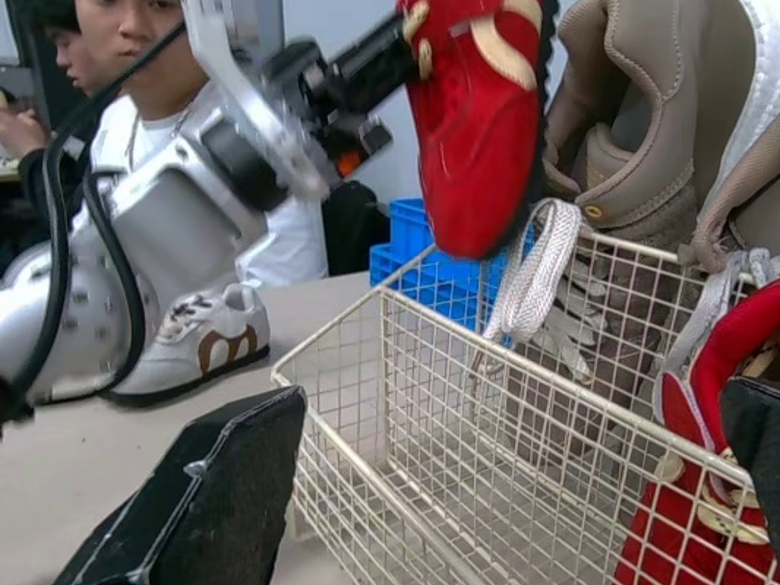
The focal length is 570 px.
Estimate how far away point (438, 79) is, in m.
0.245
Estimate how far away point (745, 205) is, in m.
0.216
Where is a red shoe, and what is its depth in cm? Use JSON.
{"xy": [483, 38], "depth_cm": 23.3}
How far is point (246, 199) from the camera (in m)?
0.238
